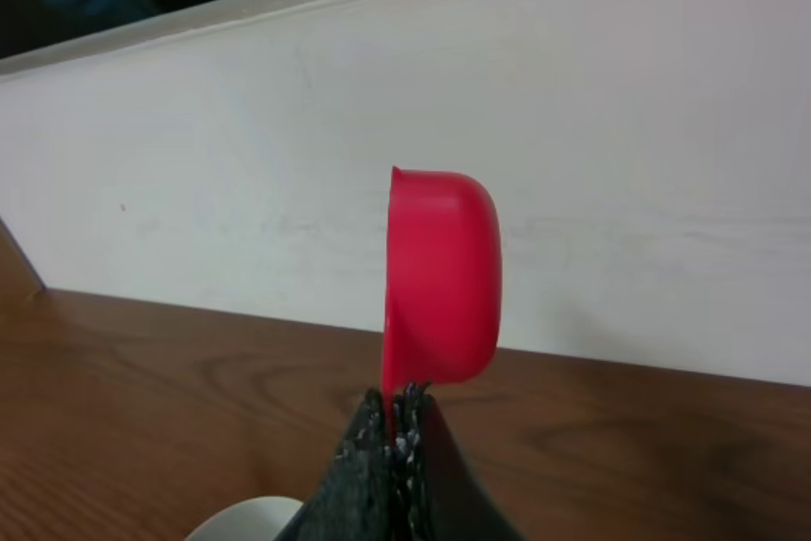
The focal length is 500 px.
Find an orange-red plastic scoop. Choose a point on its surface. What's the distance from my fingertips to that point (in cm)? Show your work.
Where the fingertips would meet: pixel (383, 445), depth ≈ 9.5 cm
Orange-red plastic scoop: pixel (442, 237), depth ≈ 9.6 cm
Ahead = object depth - fingertip depth = 9.6 - 9.5 = 0.1 cm
Right of the fingertips ≈ 1.1 cm
Down from the fingertips ≈ -4.0 cm
Straight-line distance = √(ahead² + right² + down²) = √(0.1² + 1.1² + (-4.0)²) = 4.1 cm
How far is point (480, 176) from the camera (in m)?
0.437
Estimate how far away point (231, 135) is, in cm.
53.1
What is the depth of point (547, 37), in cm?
35.3
